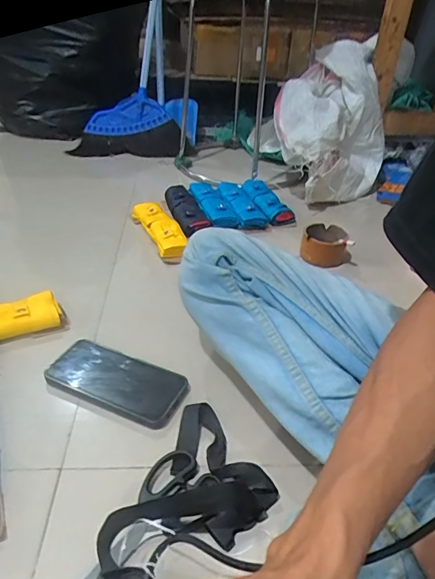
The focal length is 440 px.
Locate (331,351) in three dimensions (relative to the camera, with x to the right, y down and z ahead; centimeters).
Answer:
(11.4, 6.3, 43.9)

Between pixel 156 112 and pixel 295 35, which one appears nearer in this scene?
pixel 156 112

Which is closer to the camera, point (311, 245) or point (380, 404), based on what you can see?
point (380, 404)

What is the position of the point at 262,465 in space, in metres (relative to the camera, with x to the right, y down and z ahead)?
(0.048, 0.188, 0.466)

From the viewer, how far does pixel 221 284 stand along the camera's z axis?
0.50 meters

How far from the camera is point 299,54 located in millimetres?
1630

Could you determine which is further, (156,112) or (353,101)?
(156,112)

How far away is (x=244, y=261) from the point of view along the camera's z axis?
1.660ft

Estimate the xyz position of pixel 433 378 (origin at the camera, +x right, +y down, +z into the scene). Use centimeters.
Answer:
(14.8, 6.1, 30.1)

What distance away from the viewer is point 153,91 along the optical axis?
4.746 feet

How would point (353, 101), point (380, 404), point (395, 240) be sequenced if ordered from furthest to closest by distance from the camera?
point (353, 101) > point (395, 240) > point (380, 404)

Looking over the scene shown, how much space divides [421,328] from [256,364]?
0.18 m

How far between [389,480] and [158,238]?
622 millimetres

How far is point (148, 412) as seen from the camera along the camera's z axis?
503mm

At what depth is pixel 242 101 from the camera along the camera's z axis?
1.42 meters

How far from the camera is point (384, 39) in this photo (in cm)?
116.1

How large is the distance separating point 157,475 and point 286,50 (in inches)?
62.38

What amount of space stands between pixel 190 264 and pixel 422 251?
263 mm

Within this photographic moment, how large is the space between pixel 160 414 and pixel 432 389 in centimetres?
30.5

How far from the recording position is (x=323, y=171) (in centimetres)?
99.5

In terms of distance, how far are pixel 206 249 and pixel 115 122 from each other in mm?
957

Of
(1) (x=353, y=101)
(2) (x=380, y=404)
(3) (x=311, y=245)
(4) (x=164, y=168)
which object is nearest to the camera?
(2) (x=380, y=404)

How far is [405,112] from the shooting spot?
124.1 cm
